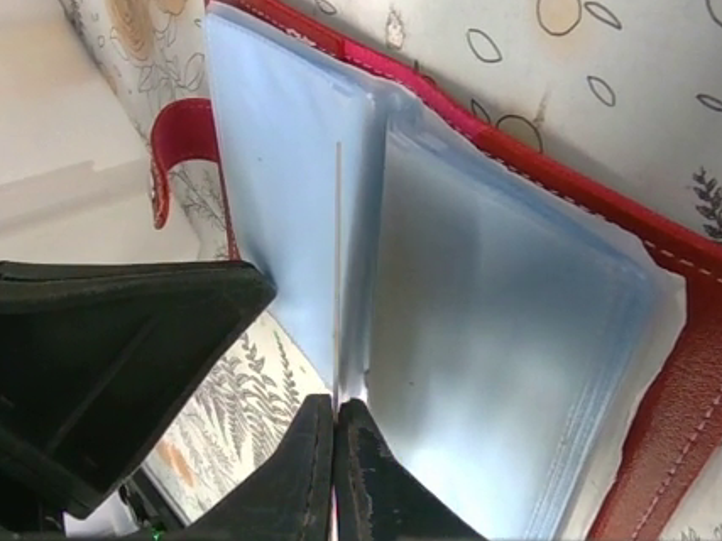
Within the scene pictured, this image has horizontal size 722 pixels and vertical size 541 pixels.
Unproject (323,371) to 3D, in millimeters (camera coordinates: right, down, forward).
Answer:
(-11, 30, 219)

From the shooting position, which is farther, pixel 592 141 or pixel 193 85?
pixel 193 85

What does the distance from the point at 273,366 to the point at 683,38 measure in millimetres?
191

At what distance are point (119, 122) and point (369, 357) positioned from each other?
0.538 ft

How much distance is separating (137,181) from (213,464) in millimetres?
173

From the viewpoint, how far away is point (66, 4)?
310mm

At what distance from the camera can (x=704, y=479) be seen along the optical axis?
125 millimetres

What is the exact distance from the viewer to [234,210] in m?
0.218

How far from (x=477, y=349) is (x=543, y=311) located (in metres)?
0.023

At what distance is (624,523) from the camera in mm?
140

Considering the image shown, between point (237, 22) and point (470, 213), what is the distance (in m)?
0.082

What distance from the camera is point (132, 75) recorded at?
0.276 metres

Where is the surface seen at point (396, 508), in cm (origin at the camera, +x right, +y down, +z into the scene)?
(0.4, 2.9, 8.6)

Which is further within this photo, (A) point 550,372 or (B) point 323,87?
(B) point 323,87

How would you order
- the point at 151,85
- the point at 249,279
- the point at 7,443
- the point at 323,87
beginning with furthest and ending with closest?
1. the point at 151,85
2. the point at 249,279
3. the point at 7,443
4. the point at 323,87

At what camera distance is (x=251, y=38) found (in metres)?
0.173

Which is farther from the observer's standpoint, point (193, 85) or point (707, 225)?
point (193, 85)

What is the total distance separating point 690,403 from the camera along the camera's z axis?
0.388 ft

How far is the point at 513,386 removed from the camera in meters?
0.141

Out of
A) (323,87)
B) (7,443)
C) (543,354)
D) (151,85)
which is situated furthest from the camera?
(151,85)

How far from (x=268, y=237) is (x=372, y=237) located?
0.175 feet

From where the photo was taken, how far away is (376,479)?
0.316 ft

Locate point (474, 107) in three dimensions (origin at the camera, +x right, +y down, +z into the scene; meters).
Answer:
(0.021, -0.030, 0.140)
